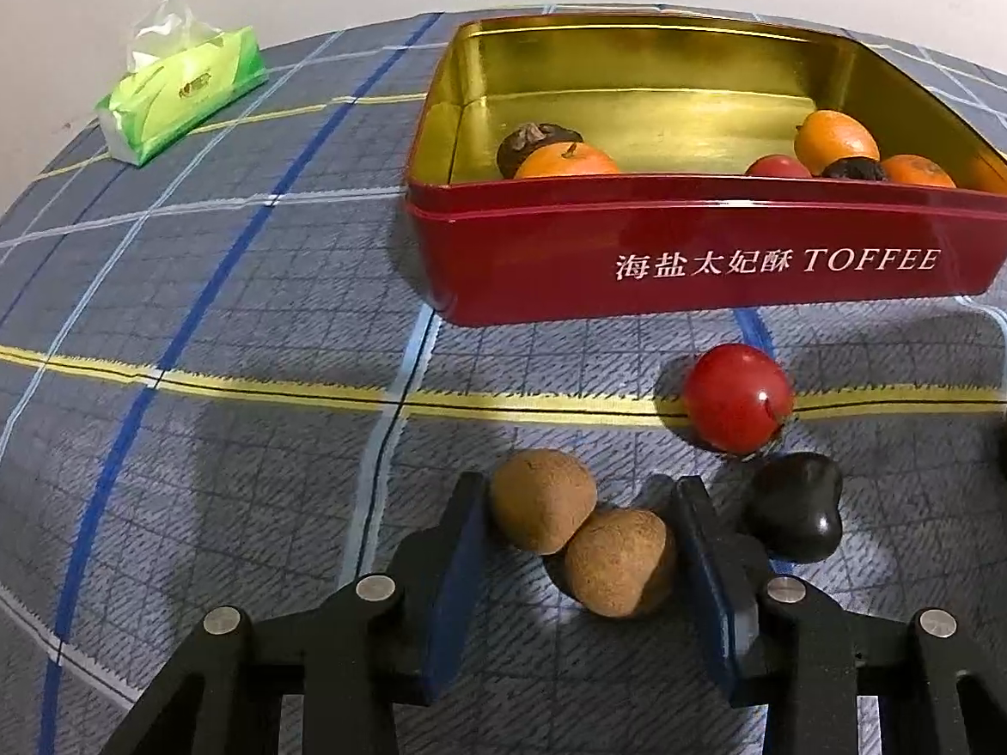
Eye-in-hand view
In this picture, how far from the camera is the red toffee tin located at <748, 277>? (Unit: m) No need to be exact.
Approx. 0.16 m
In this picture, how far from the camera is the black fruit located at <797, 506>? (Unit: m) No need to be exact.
Approx. 0.11 m
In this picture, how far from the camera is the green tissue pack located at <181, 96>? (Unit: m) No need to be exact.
Approx. 0.27 m
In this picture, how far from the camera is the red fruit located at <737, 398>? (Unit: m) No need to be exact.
Approx. 0.12 m
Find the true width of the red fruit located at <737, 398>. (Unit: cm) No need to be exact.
Approx. 3 cm
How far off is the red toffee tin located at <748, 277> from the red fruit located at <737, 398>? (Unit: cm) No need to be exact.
Approx. 5 cm
